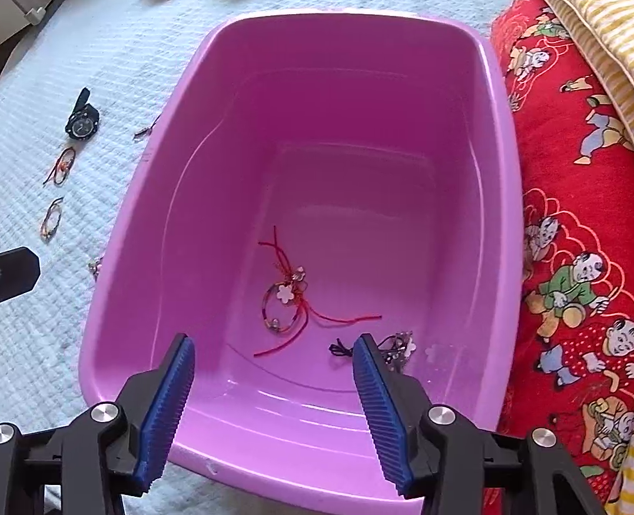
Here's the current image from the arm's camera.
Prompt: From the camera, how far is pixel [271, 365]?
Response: 0.365 m

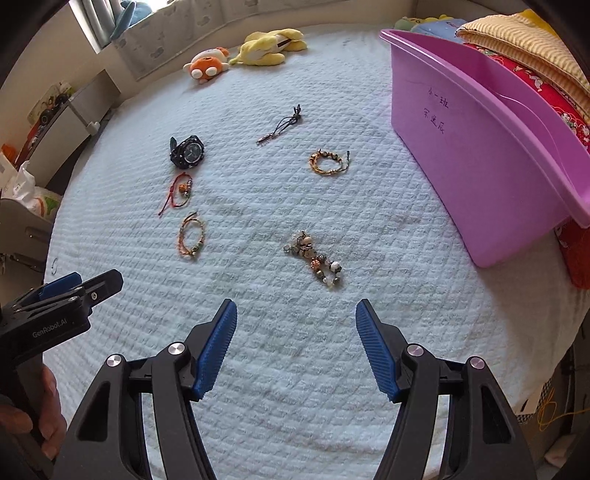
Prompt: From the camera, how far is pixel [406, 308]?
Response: 0.229 m

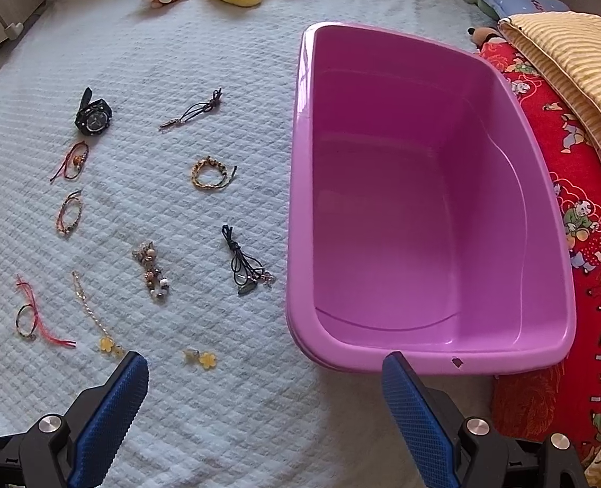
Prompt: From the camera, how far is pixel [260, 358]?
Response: 0.355 m

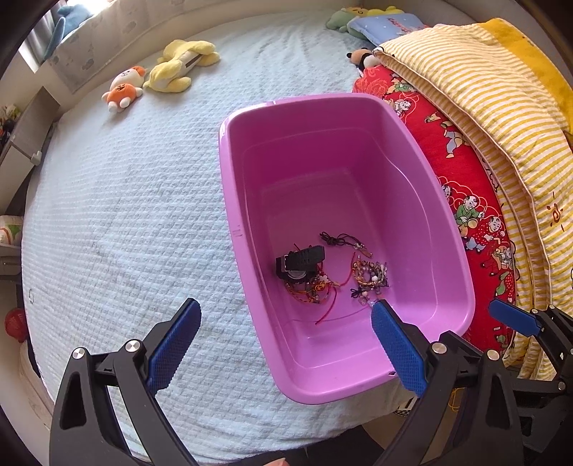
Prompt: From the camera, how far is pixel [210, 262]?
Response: 0.388 m

